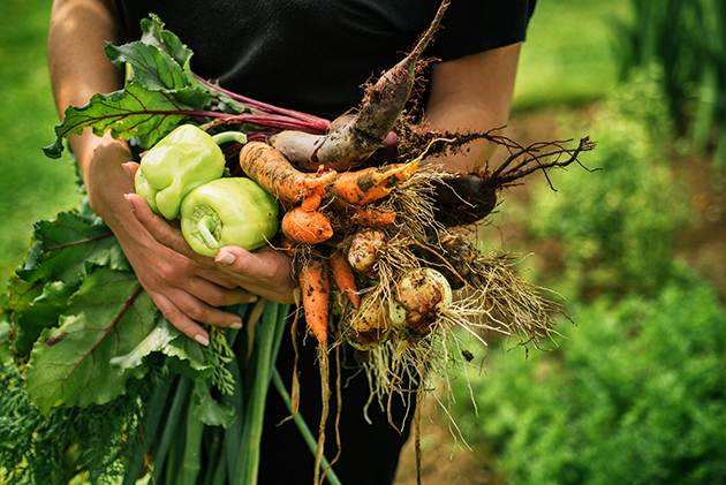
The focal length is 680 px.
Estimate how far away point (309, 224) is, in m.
0.569
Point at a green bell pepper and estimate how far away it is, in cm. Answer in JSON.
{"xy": [180, 167], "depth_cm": 56.3}
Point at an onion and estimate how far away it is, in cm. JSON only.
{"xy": [420, 302], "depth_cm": 56.5}
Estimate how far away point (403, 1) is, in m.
0.630
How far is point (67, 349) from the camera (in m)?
0.653
